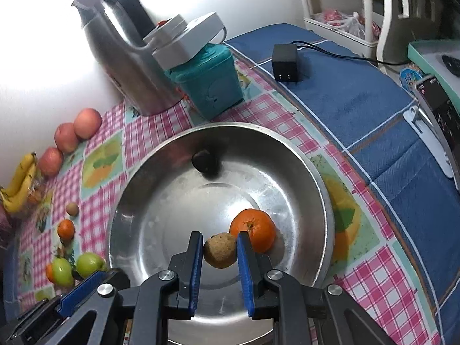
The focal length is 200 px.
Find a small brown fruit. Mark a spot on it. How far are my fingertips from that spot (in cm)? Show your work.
Where the fingertips would meet: pixel (219, 241), depth ≈ 12.9 cm
Small brown fruit: pixel (221, 246), depth ≈ 11.5 cm
Ahead = object depth - fingertip depth = 11.5 - 12.9 = -1.4 cm
Right of the fingertips ≈ 0.1 cm
Down from the fingertips ≈ -0.1 cm
Straight-line distance = sqrt(ahead^2 + right^2 + down^2) = sqrt((-1.4)^2 + 0.1^2 + (-0.1)^2) = 1.4 cm
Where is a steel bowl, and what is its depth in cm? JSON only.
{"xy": [166, 201], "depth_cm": 23.8}
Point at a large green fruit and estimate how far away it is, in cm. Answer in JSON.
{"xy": [61, 269], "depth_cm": 21.9}
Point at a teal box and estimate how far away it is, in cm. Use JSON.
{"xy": [208, 78], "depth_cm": 21.7}
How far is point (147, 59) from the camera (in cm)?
25.0
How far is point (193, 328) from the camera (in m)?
0.15
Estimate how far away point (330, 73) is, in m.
0.24
